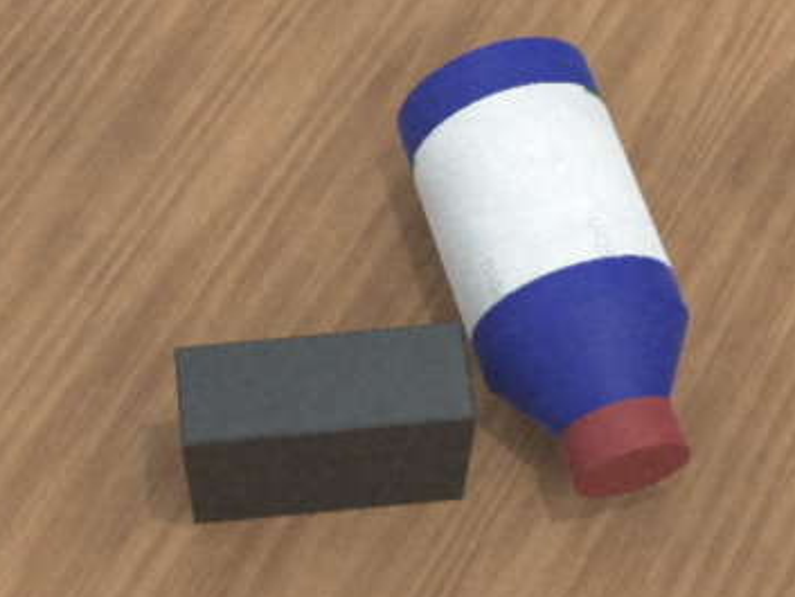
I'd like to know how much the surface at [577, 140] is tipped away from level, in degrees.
22
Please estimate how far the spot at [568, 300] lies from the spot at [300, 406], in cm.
7
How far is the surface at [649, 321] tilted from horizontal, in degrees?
43
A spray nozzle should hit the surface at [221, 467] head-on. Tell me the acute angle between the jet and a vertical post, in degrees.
90
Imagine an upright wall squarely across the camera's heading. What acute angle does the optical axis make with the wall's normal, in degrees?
62
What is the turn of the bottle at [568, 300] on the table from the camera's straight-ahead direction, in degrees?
20
